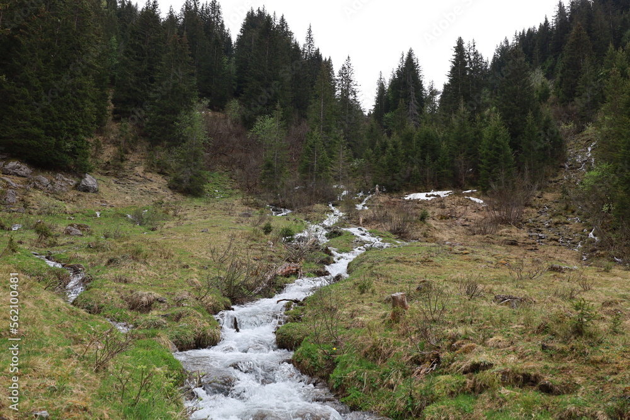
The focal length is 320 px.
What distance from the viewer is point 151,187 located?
3534 cm

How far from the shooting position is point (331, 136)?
54469 mm

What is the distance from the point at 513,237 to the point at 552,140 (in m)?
22.4

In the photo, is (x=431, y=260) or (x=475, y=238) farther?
(x=475, y=238)

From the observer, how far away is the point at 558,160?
41.1 meters

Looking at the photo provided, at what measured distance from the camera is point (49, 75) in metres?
26.1

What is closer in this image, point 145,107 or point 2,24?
point 2,24

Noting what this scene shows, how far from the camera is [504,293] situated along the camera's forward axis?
11562mm

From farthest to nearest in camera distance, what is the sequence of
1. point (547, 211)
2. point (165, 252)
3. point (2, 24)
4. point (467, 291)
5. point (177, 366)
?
point (547, 211) → point (2, 24) → point (165, 252) → point (467, 291) → point (177, 366)

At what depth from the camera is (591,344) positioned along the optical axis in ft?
21.9

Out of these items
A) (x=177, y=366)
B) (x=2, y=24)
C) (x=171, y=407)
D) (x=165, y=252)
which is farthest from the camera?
(x=2, y=24)

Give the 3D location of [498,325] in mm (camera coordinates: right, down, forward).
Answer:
(4799, 3029, 8336)

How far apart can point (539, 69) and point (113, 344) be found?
295 ft

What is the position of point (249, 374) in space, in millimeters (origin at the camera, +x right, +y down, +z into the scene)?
(-1760, 4455, 8609)

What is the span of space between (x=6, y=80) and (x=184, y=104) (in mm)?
23143

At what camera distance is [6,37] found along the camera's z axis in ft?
80.8

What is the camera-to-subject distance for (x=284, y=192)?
40.2 m

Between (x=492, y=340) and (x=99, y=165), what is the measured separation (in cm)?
3907

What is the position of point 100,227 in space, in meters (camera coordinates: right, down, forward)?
(-13.63, 1.12, 20.27)

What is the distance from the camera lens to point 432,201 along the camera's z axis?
39.2 metres

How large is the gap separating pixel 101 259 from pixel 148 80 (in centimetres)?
4229

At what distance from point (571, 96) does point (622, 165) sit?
41.1 metres

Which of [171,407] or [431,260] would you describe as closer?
[171,407]
